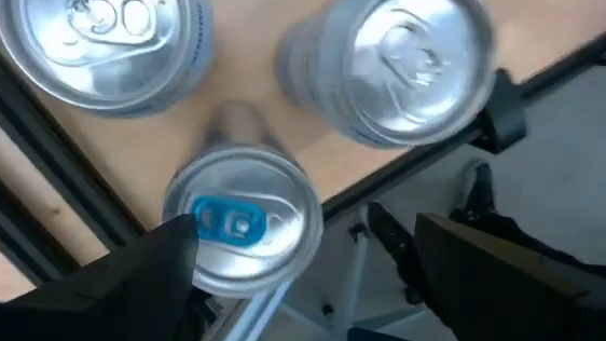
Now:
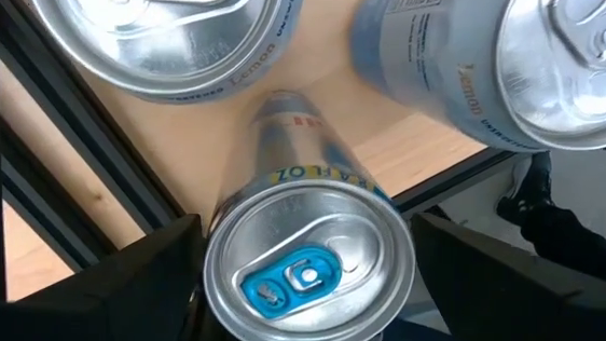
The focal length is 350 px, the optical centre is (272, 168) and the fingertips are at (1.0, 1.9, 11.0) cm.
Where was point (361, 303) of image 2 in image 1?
[277, 260]
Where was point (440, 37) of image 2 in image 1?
[315, 66]
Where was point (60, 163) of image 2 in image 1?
[19, 179]
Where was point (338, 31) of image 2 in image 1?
[266, 62]
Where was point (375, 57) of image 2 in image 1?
[291, 82]
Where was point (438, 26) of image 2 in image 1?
[313, 58]
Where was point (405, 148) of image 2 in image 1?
[333, 157]
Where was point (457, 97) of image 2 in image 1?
[331, 109]
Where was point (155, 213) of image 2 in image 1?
[112, 224]
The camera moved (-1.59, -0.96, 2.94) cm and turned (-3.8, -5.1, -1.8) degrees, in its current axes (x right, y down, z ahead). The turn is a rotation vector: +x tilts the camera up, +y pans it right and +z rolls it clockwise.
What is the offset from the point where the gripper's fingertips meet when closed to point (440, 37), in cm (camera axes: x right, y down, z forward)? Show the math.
Same point in image 1: (315, 66)
Lens distortion: small
Without the rotation = (315, 66) rotated by (3.8, 5.1, 1.8) degrees = (352, 40)
Parallax in x = 352 - 440 = -88 px
Pixels from centre = 352 - 272 = 80 px
Depth = (focal length × move right - pixels from centre × move ahead) / parallax = (350 × (-1.59) - 80 × 2.94) / (-88) = (-556.5 - 235.2) / (-88) = -791.7 / (-88) = 9.0 cm
Right of the camera = (x - centre x) × depth / focal length = (440 - 272) × 9.0 / 350 = 4.3 cm
Down from the camera = (y - centre y) × depth / focal length = (37 - 168) × 9.0 / 350 = -3.4 cm
From the fingertips = (right, down, depth) - fingertips = (4.3, -3.4, 9.0) - (1.0, 1.9, 11.0) = (3.3, -5.3, -2.0) cm
Between the fingers? no
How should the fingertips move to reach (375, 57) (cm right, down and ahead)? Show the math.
Same point in image 1: (291, 82)
Lens distortion: small
Without the rotation = (291, 82) rotated by (3.8, 5.1, 1.8) degrees = (326, 57)
Parallax in x = 326 - 375 = -49 px
Pixels from centre = 326 - 272 = 54 px
Depth = (focal length × move right - pixels from centre × move ahead) / parallax = (350 × (-1.59) - 54 × 2.94) / (-49) = (-556.5 - 158.76) / (-49) = -715.26 / (-49) = 14.6 cm
Right of the camera = (x - centre x) × depth / focal length = (375 - 272) × 14.6 / 350 = 4.3 cm
Down from the camera = (y - centre y) × depth / focal length = (57 - 168) × 14.6 / 350 = -4.6 cm
From the fingertips = (right, down, depth) - fingertips = (4.3, -4.6, 14.6) - (1.0, 1.9, 11.0) = (3.3, -6.5, 3.6) cm
Between the fingers? no
